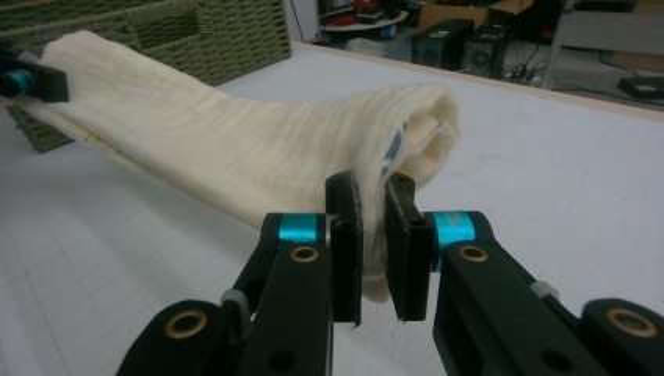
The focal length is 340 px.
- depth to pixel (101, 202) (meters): 0.300
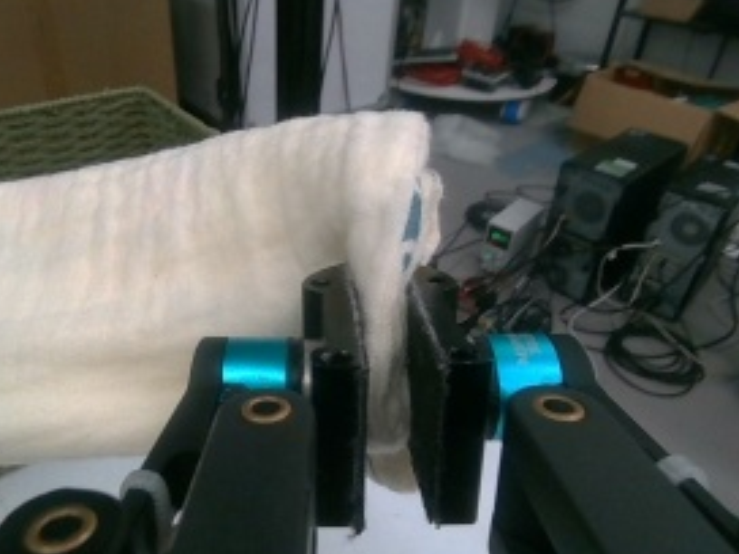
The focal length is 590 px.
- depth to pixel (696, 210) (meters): 1.467
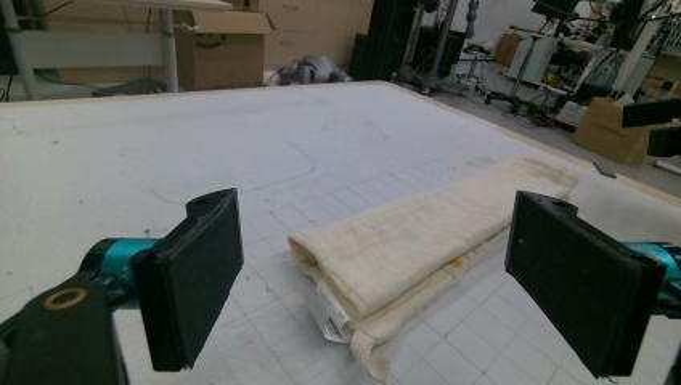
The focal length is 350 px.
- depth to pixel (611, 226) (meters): 0.328
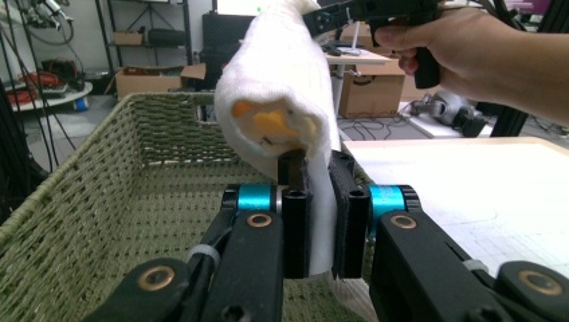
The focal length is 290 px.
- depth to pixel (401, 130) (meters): 2.454
